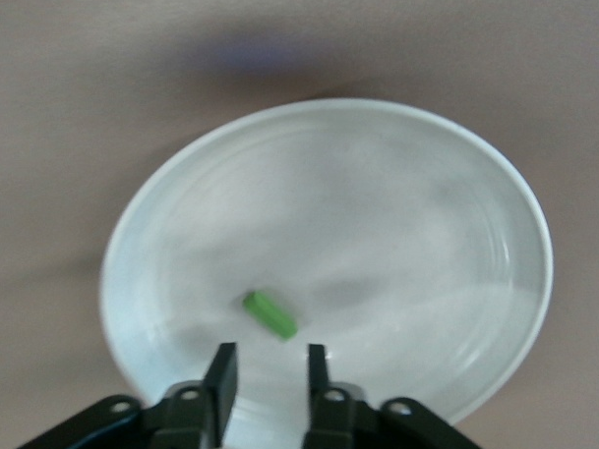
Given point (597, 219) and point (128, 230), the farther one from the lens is point (597, 219).
